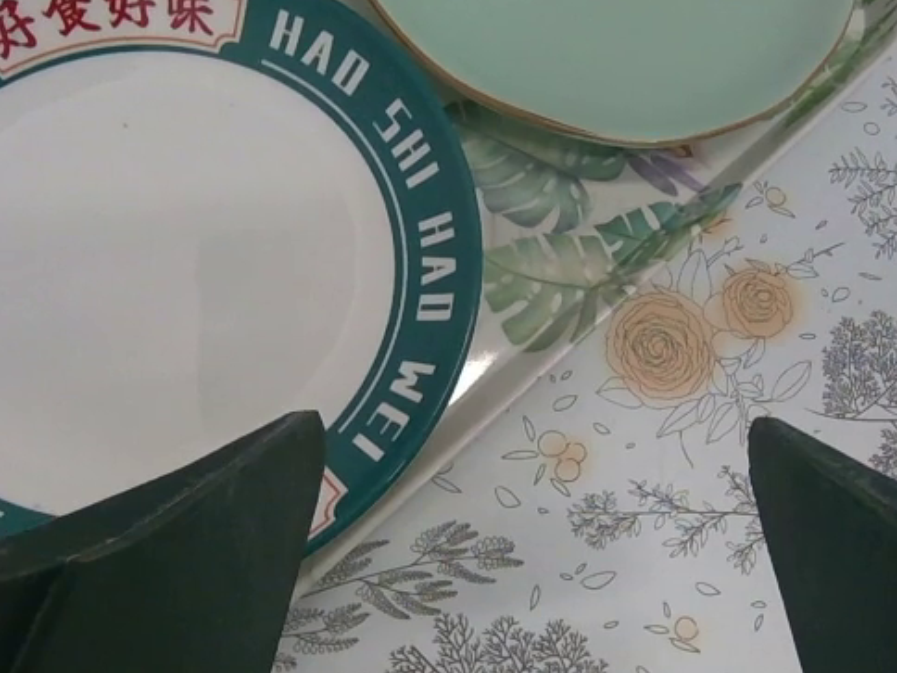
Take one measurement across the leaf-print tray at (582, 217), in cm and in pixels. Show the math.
Physical span ~ 8.7 cm
Opposite edges: (467, 103), (622, 299)
Apparent span = sqrt((622 - 467)**2 + (299 - 103)**2) = 250 px
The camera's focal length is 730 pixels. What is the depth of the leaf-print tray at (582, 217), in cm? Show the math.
Distance from the camera = focal length * physical span / apparent span = 730 * 8.7 / 250 = 25.4 cm
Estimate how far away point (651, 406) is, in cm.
24.7
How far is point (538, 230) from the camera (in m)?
0.249
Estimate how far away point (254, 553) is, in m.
0.115
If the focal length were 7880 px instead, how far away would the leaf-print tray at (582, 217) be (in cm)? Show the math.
Distance from the camera = focal length * physical span / apparent span = 7880 * 8.7 / 250 = 274.2 cm
